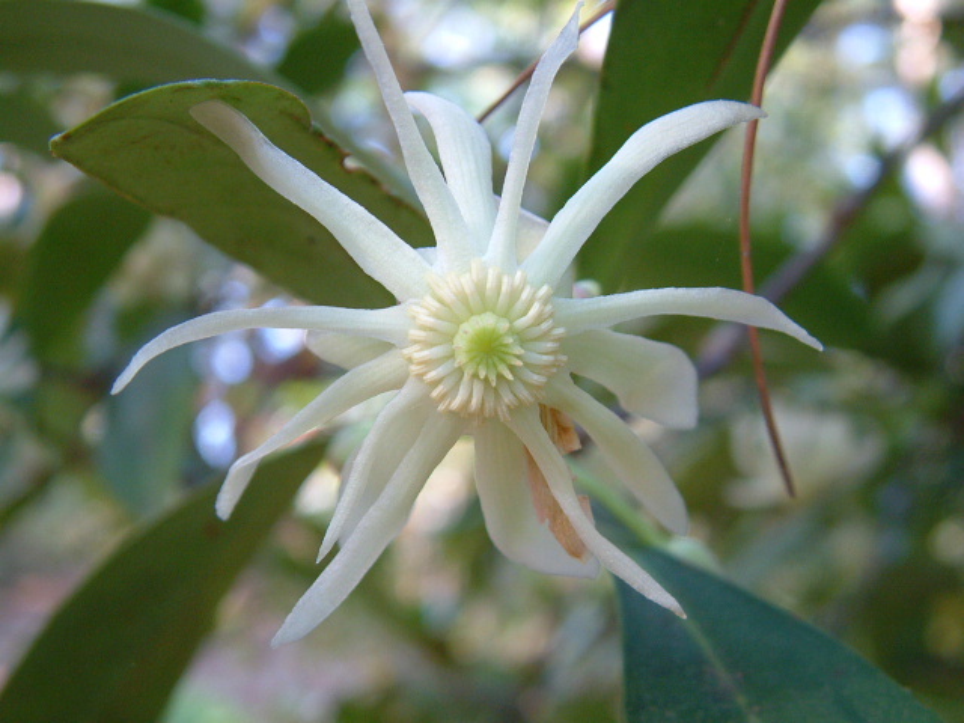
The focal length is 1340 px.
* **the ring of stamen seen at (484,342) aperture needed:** 0.4in
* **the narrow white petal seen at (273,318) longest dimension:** 0.7in
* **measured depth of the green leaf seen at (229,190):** 4.3in
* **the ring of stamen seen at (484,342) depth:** 3.7in
